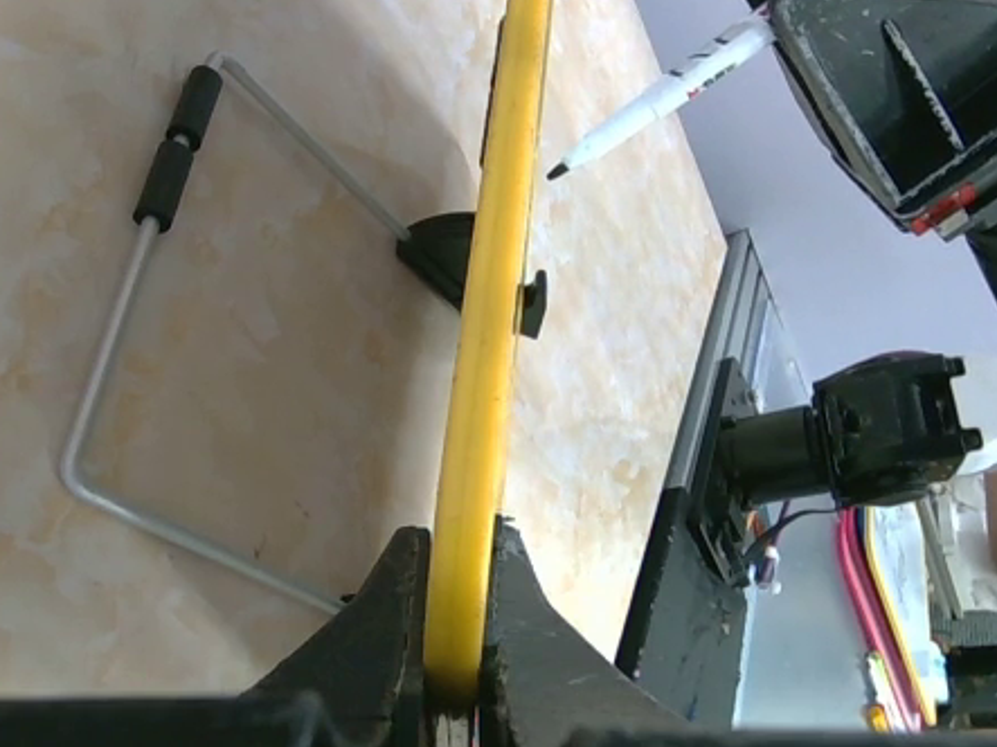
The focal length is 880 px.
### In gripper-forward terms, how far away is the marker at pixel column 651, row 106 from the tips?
approximately 16cm

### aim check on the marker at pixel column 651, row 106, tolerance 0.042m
no

